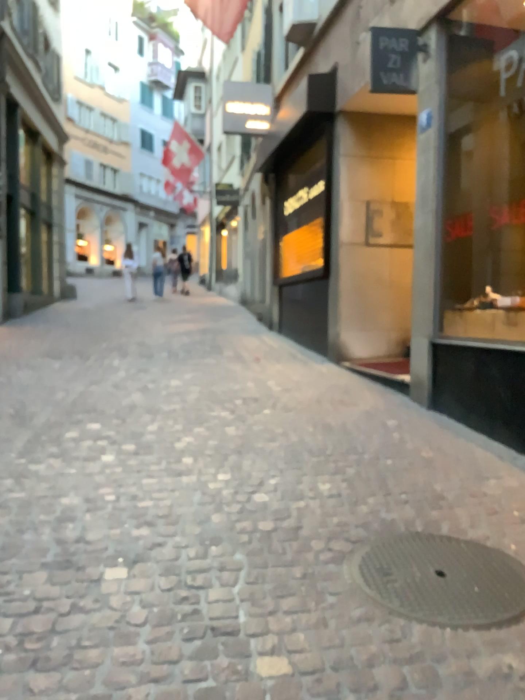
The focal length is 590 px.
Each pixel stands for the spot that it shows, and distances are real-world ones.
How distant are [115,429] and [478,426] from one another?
2530 mm

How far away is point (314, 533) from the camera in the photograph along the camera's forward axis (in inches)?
104

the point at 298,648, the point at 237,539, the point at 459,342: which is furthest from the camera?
the point at 459,342

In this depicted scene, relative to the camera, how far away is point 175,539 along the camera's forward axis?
256 cm

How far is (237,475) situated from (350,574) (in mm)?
1127

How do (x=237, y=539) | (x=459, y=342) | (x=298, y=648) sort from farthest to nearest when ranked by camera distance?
(x=459, y=342) > (x=237, y=539) > (x=298, y=648)

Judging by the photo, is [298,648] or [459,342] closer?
[298,648]

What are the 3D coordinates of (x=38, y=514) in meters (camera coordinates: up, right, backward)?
(-0.81, -1.05, -2.80)

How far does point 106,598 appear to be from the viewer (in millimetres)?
2105

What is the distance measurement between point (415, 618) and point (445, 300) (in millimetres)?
3216

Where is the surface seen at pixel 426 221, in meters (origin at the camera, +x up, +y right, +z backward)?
(0.98, 1.33, -4.79)

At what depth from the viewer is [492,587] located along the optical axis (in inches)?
86.8

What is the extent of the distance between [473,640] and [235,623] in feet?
2.53

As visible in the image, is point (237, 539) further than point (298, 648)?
Yes

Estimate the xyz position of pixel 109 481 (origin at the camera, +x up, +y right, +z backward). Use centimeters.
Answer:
(-75, -82, -320)

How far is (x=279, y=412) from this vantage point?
4.62m

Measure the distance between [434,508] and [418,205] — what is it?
2.81 meters

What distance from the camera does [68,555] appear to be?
94.8 inches

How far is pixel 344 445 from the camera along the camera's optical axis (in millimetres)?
3842

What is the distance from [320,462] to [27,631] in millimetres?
1972

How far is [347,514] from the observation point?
2834 mm

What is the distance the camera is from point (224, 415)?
179 inches
